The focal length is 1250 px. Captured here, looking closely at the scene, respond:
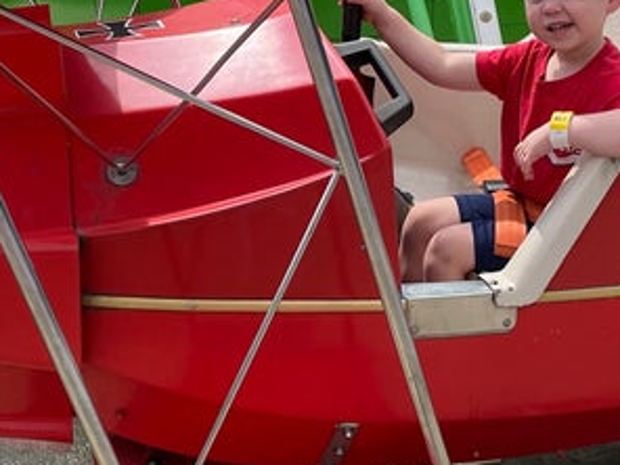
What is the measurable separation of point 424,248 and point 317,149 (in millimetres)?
452

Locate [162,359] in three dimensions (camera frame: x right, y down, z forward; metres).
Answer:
(-0.20, 0.17, 1.74)

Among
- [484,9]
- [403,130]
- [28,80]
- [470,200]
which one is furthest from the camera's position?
[484,9]

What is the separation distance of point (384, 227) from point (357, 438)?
346 mm

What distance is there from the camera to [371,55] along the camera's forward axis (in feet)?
7.24

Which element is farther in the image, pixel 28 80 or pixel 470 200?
pixel 470 200

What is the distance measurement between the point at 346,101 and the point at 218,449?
566 millimetres

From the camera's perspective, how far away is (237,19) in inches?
78.4

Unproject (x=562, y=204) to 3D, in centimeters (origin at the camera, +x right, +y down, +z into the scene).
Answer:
(37, -4, 184)

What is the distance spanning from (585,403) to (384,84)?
66cm

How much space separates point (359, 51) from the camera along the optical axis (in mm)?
2211

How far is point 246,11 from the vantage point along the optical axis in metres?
2.05

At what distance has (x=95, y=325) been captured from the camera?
1701 millimetres

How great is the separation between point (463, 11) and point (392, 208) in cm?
186

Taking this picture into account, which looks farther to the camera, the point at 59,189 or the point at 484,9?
the point at 484,9

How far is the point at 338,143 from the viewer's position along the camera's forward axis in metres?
1.40

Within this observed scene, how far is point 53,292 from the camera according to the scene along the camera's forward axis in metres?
1.62

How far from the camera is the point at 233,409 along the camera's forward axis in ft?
5.93

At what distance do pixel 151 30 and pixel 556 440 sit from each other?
92cm

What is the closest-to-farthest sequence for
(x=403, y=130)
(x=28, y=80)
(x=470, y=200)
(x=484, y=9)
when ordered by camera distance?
(x=28, y=80) → (x=470, y=200) → (x=403, y=130) → (x=484, y=9)

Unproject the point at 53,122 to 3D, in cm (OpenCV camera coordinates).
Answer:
(-33, -14, 163)

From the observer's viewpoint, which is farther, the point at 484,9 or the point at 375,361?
the point at 484,9

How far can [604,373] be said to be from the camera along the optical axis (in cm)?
192
